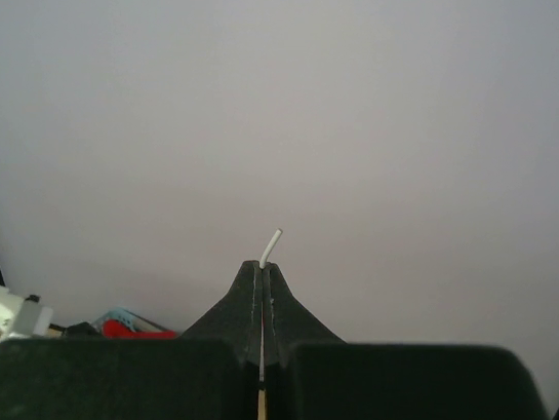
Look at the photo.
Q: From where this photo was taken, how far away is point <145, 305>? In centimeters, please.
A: 84.7cm
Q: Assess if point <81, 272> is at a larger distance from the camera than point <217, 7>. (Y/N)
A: Y
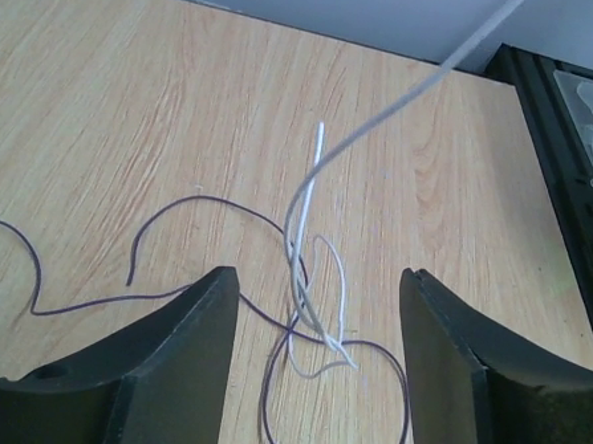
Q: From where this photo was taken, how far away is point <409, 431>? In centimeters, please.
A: 28.8cm
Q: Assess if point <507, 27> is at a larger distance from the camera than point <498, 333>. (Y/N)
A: Y
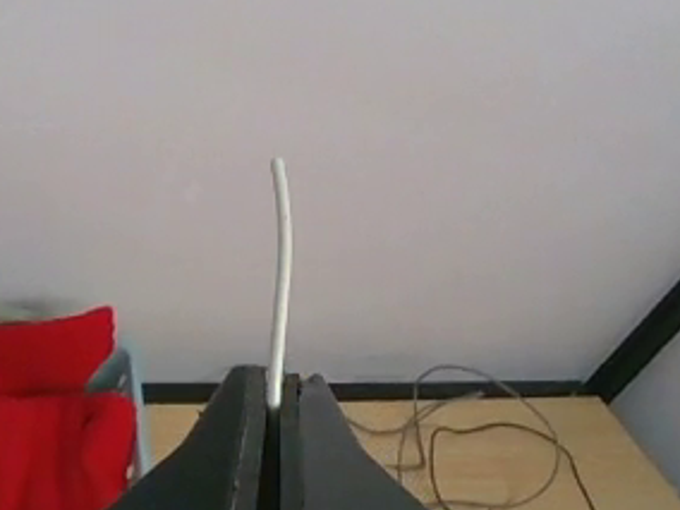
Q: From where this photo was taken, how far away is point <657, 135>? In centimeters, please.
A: 84.6cm
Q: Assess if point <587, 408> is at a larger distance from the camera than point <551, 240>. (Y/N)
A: Y
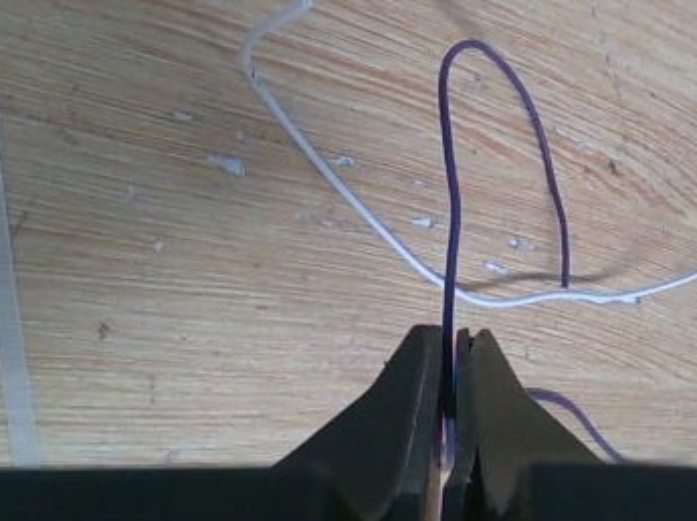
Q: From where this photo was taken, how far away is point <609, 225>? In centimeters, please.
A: 22.9cm
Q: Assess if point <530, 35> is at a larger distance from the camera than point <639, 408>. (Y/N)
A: N
